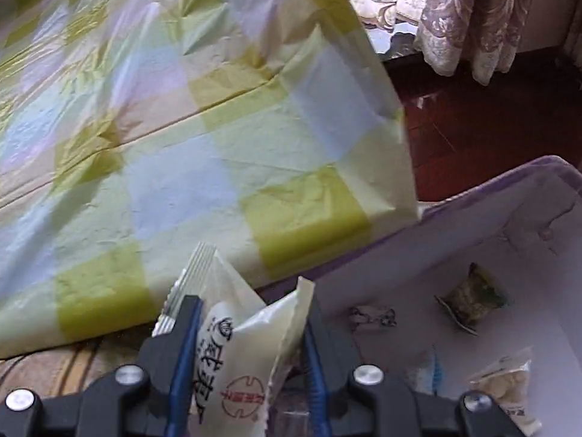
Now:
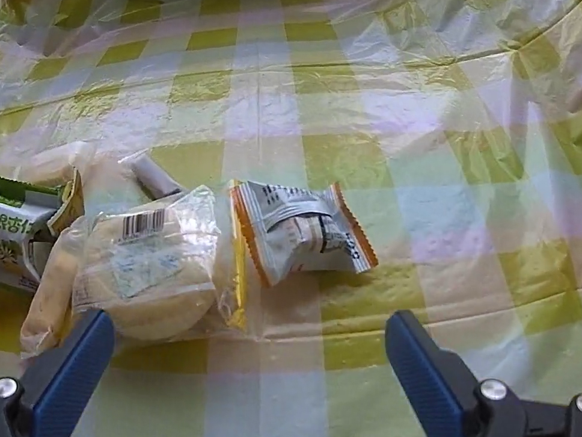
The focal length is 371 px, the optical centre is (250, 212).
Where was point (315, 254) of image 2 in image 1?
out of view
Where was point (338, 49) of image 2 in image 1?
[31, 38]
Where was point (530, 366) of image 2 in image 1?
[49, 220]
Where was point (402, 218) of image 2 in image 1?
[4, 148]
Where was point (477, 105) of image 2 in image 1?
[100, 33]
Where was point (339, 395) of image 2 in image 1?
out of view
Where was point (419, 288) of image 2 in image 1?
out of view
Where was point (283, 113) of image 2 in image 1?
out of view
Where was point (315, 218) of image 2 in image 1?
out of view
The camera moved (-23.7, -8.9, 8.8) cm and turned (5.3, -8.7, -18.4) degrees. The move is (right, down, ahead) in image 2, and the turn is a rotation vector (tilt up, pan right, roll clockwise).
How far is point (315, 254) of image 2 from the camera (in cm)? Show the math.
Same point in image 1: out of view, so can't triangulate
Depth ≈ 17.7 cm
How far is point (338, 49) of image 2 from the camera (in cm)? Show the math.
Same point in image 1: (31, 38)
Lens distortion: too large to triangulate
Depth ≈ 34.7 cm
